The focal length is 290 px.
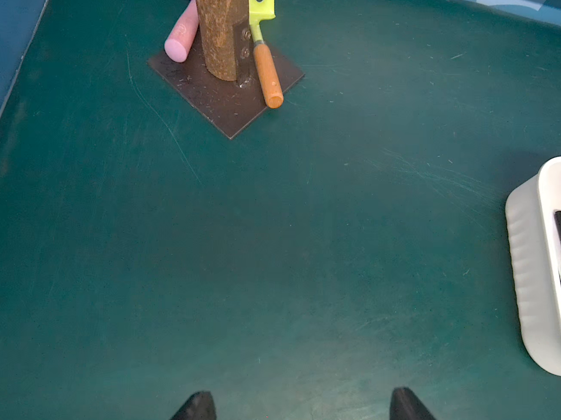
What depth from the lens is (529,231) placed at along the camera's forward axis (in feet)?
1.02

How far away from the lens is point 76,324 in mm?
285

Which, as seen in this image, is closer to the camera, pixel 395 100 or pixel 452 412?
pixel 452 412

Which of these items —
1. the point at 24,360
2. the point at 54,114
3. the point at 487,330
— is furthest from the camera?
the point at 54,114

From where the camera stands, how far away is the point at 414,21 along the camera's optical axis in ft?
1.43

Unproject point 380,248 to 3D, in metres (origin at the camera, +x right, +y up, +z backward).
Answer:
(0.117, -0.043, -0.325)

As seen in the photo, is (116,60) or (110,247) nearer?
(110,247)

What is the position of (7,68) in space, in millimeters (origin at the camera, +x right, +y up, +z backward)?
(-310, 152, -366)

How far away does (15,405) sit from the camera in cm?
26.4

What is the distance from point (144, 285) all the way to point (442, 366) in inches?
12.67

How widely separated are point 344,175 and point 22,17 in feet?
1.41

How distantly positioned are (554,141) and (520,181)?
0.319ft

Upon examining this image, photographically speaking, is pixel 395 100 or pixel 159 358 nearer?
pixel 159 358

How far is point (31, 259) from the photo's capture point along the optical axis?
0.30 metres

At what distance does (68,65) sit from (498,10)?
2.090 ft

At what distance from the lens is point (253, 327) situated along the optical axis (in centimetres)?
29.2

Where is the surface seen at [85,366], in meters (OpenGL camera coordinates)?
(-0.176, -0.134, -0.275)

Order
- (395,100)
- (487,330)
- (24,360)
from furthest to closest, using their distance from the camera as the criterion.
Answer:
1. (395,100)
2. (487,330)
3. (24,360)

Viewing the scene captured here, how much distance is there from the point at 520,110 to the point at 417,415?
50.0 cm

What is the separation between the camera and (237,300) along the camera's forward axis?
0.981 feet

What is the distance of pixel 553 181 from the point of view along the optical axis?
0.35m

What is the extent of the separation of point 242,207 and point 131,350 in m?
0.17

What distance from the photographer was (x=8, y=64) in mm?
367
